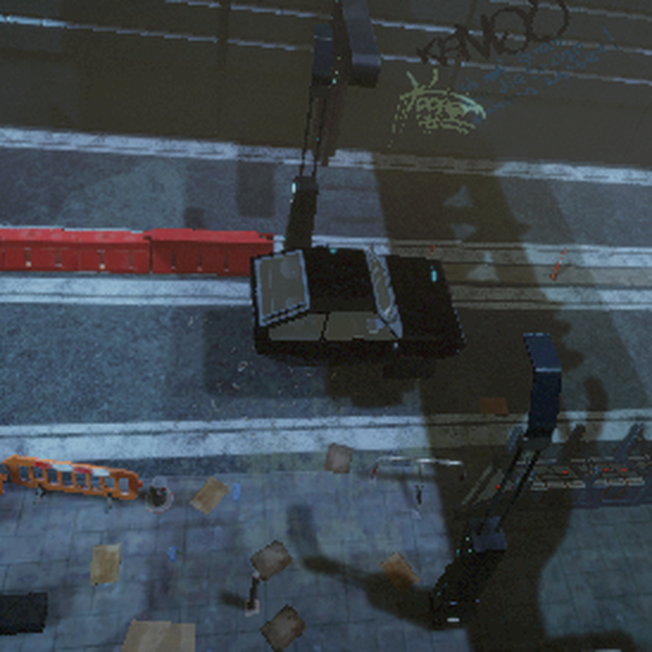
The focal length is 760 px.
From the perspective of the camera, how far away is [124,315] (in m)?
16.1

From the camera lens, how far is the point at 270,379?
1545cm

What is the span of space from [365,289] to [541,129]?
32.8ft

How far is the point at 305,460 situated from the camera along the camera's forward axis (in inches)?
567

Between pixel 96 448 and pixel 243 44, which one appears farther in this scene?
pixel 243 44

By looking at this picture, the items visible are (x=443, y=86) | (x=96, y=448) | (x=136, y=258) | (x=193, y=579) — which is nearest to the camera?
(x=193, y=579)

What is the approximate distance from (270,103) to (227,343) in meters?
7.11

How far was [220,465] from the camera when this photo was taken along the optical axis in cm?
1417

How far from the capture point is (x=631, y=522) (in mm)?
14263

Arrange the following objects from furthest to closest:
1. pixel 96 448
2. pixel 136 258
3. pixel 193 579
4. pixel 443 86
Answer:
pixel 443 86, pixel 136 258, pixel 96 448, pixel 193 579

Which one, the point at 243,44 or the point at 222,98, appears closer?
the point at 243,44

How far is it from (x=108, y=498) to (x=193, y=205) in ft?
24.7

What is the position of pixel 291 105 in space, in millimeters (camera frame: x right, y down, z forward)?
(-866, -5868, 19588)

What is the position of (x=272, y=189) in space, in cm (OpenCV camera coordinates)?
(-128, -356, 1921)

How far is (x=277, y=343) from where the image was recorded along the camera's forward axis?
1367cm

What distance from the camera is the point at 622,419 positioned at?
1574 centimetres

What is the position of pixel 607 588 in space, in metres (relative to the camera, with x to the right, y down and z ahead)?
(4.86, 4.35, 13.41)

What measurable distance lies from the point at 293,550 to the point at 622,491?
19.5ft

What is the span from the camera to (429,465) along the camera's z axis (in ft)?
47.9

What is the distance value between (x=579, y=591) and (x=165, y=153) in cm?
1370

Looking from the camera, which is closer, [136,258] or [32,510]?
[32,510]

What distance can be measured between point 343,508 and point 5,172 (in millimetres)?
11219

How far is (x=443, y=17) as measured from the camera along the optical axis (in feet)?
57.8
